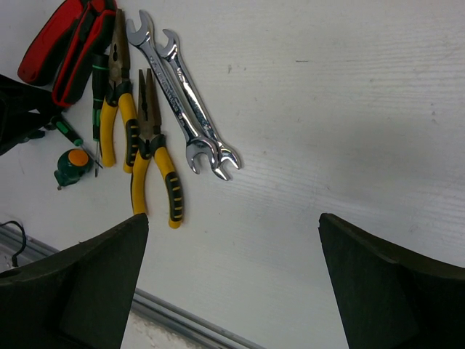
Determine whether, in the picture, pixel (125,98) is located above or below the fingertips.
above
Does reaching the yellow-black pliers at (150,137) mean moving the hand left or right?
left
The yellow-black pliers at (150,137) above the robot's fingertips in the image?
yes
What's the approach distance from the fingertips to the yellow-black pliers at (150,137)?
about 13.7 cm
